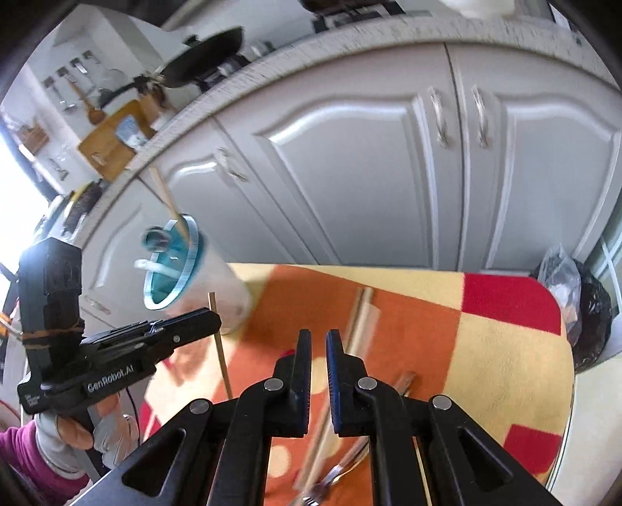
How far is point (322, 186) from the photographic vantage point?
0.499 m

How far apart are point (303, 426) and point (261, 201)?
0.599 meters

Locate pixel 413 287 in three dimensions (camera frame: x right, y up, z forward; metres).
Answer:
(0.111, -0.012, 0.251)

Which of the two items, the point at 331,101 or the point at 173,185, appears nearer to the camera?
the point at 331,101

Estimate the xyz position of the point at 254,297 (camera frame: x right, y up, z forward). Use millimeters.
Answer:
(-87, -31, 346)

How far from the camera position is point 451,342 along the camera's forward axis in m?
0.201

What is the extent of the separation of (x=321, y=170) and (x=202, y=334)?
40.8 cm

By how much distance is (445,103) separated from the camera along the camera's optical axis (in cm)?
25.2

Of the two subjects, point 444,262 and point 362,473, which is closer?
point 362,473

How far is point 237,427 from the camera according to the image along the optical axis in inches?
2.32

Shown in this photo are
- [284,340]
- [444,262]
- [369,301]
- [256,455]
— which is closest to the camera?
[256,455]

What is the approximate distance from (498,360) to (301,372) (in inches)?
8.04

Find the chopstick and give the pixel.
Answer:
[221,351]

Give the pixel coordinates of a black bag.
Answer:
(591,319)

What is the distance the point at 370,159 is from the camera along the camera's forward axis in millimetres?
402

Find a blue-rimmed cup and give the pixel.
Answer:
[183,273]

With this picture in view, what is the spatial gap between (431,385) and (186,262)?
0.284 metres

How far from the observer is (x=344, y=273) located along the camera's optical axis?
30.1 cm

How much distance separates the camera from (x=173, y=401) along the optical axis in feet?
0.986

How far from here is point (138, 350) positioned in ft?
0.349

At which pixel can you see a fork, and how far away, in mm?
(334, 473), 173 mm
